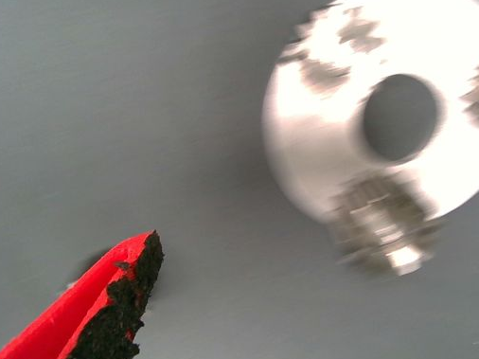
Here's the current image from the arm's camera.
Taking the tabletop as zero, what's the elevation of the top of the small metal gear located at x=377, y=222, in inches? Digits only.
1.9
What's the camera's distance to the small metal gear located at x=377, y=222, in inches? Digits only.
7.3
